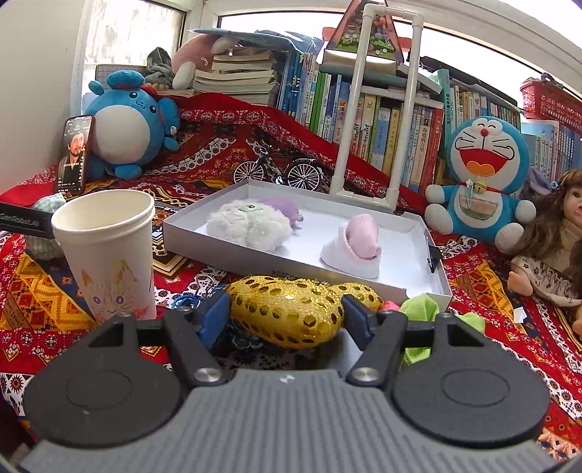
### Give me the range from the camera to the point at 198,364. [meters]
0.060 meters.

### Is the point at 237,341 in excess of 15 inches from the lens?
No.

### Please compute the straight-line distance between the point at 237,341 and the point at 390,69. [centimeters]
56.8 centimeters.

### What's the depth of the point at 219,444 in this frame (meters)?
0.035 meters.

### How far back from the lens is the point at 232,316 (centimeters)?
13.5 centimeters.

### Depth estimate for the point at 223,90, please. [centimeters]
50.5 centimeters.

